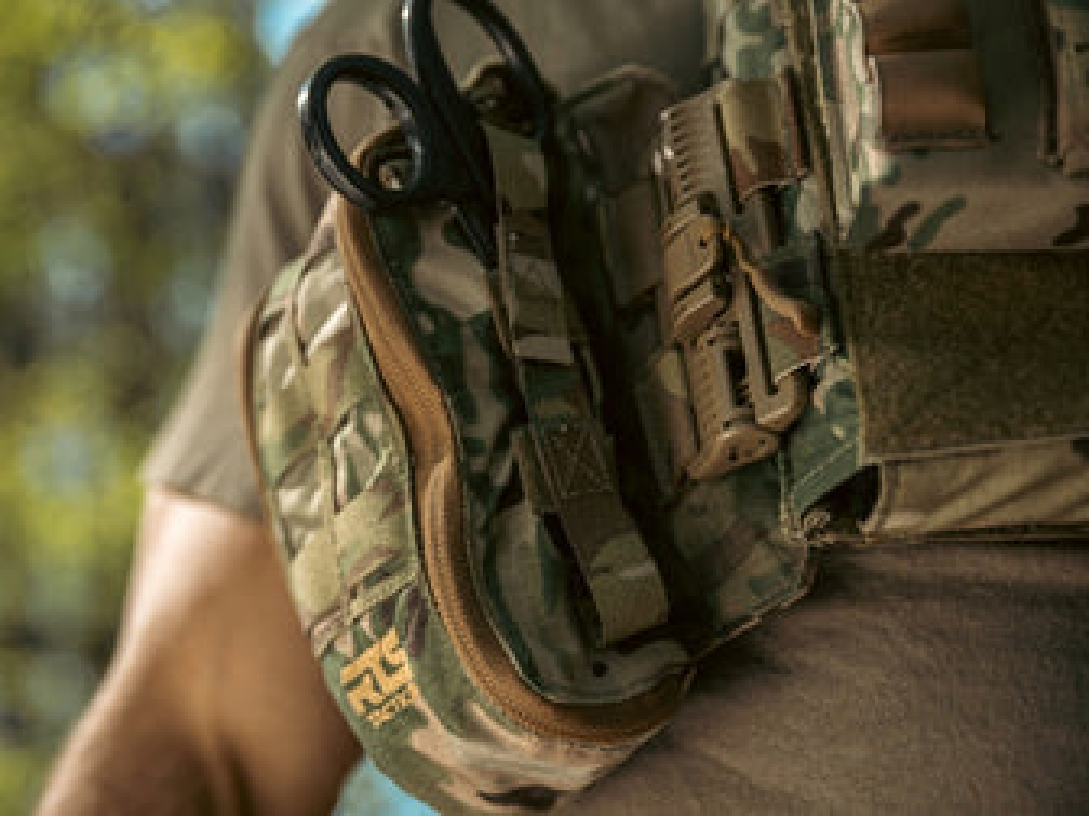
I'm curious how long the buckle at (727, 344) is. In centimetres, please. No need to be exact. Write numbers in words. nine centimetres
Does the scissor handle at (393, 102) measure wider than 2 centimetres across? yes
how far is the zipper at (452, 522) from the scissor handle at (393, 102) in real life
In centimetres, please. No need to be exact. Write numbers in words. fifteen centimetres
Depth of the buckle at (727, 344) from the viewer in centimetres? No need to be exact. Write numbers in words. seventy centimetres
